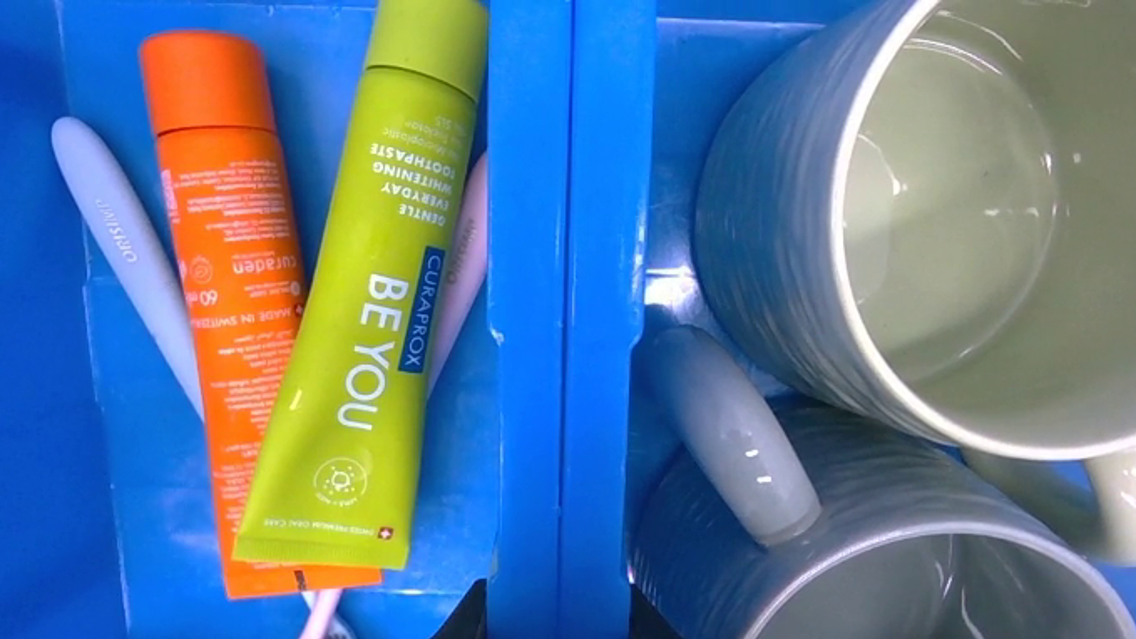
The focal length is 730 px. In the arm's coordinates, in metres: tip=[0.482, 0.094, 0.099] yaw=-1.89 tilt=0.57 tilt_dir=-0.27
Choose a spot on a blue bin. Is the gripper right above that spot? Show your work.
Blue bin: pixel (34, 519)
Going straight down, the gripper lands at: (560, 589)
Offset right in the picture ≈ -0.141 m
Offset up in the picture ≈ 0.000 m
Picture right, in the arm's axes = (cos(yaw), sin(yaw)) = (cos(-1.89), sin(-1.89)) = (-0.314, -0.949)
Picture up, in the arm's axes = (-sin(yaw), cos(yaw)) = (0.949, -0.314)
Move = offset right · picture right + offset up · picture up = -0.141 · (-0.314, -0.949) + 0.000 · (0.949, -0.314) = (0.044, 0.134) m
Goal = tip + move = (0.482, 0.094) + (0.044, 0.134) = (0.526, 0.228) m
Length of the move = √(0.044² + 0.134²) = 0.141 m
Lined up (within 0.02 m)? 0.141 ≥ 0.02, so no
